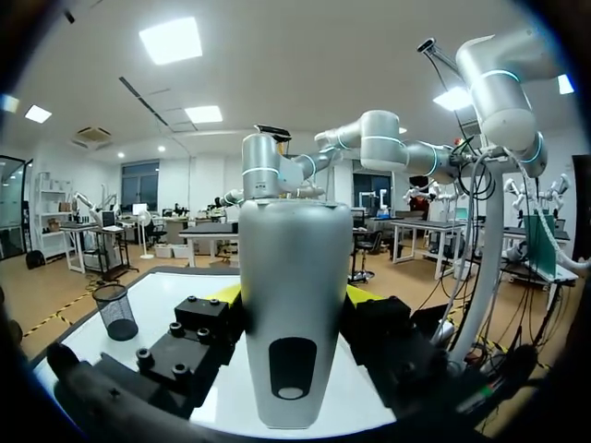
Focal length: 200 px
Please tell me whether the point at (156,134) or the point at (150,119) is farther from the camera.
the point at (156,134)
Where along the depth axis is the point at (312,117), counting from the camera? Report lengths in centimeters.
about 326 cm
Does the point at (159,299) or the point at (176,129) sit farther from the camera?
the point at (176,129)
